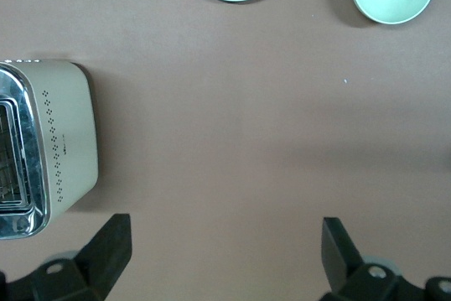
* **the toaster horizontal side vs hand:** Left.
* **the toaster forward offset from the gripper tips along the approach axis:** 0.273m.
